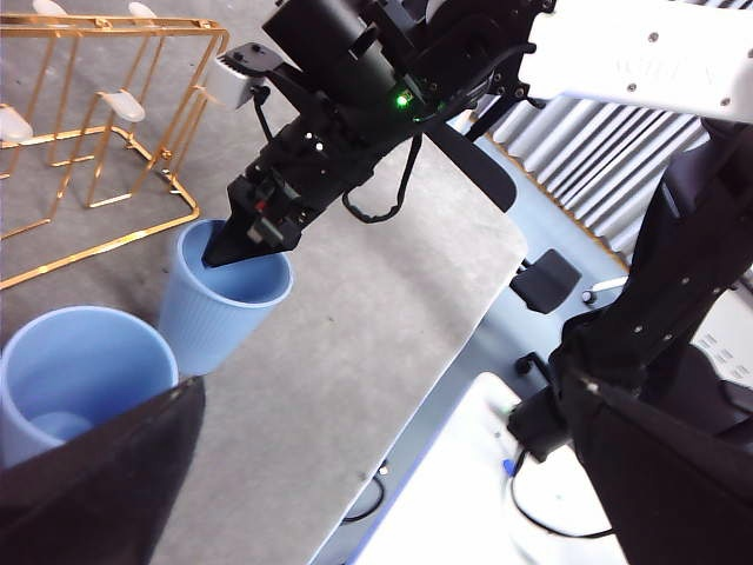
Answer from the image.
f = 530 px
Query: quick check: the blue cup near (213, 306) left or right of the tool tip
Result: Left
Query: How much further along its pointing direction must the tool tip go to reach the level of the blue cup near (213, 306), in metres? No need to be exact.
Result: ~0.22 m
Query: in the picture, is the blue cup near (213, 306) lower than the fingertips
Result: No
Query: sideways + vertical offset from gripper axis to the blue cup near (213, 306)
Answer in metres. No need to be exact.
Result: Left by 0.12 m and down by 0.07 m
